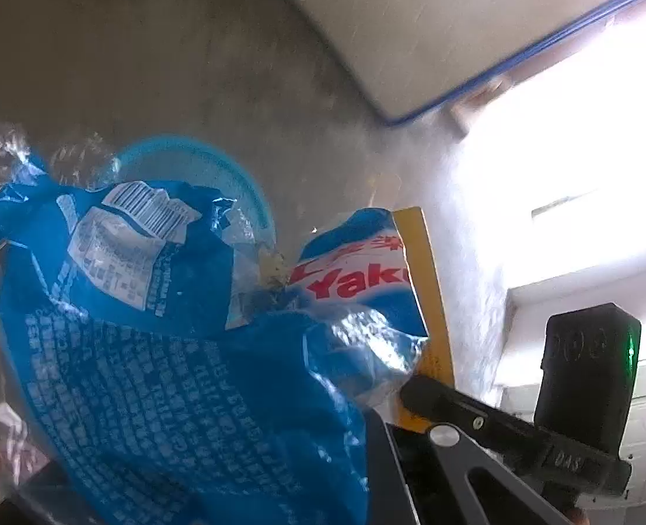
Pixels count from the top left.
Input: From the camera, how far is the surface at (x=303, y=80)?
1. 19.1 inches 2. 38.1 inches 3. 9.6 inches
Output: 2
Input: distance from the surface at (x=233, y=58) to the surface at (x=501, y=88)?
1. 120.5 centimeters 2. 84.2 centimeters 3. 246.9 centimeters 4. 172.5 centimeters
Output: 4
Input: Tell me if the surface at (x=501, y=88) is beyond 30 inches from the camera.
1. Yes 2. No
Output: 1
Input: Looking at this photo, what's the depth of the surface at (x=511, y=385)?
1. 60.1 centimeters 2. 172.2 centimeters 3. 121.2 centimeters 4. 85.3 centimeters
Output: 3
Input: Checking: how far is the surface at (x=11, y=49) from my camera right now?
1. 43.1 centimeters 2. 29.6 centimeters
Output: 1
